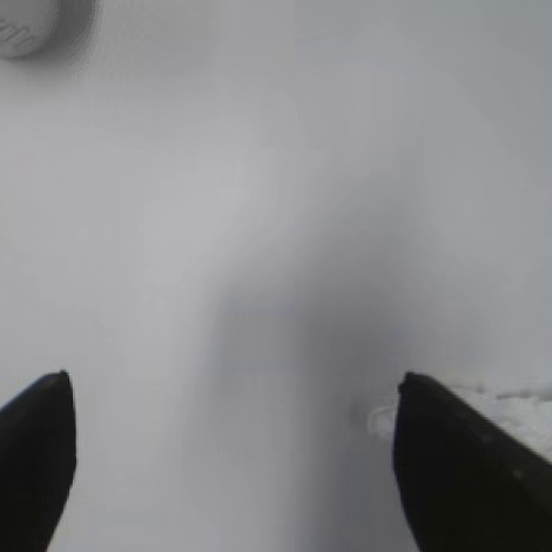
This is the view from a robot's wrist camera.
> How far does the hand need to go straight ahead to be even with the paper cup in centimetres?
18.9
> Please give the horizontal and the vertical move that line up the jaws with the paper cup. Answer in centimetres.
left by 10.1, up by 8.1
